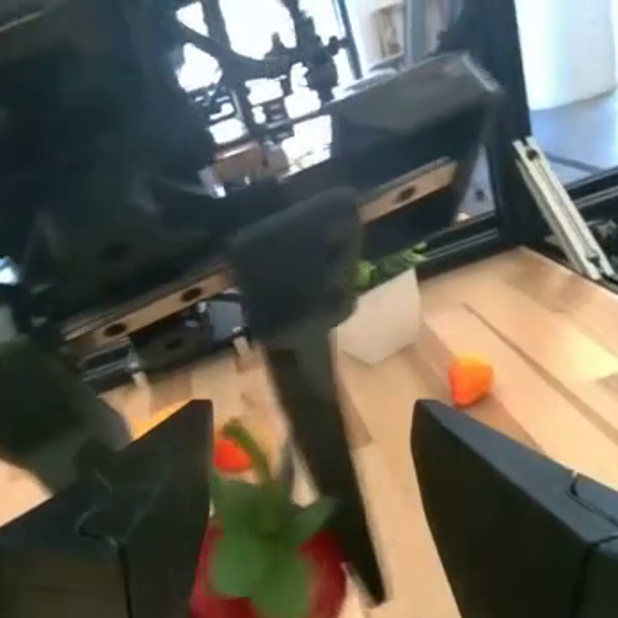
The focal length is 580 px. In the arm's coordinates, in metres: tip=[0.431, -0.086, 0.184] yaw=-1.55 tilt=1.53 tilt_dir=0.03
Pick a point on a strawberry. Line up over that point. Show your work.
Strawberry: at (269, 594)
Where the gripper would land: (334, 457)
Offset right in the image: about -0.017 m
Offset up in the image: about -0.018 m
Image right, in the arm's axes = (cos(yaw), sin(yaw)) = (cos(-1.55), sin(-1.55)) = (0.021, -1.000)
Image up, in the arm's axes = (-sin(yaw), cos(yaw)) = (1.000, 0.021)
Move = offset right * image right + offset up * image up = -0.017 * (0.021, -1.000) + (-0.018) * (1.000, 0.021) = (-0.018, 0.017) m
New position = tip + move = (0.431, -0.086) + (-0.018, 0.017) = (0.413, -0.069) m
Distance to move = sqrt((-0.018)^2 + 0.017^2) = 0.025 m
Lined up already (within 0.02 m)? 0.025 >= 0.02, so no
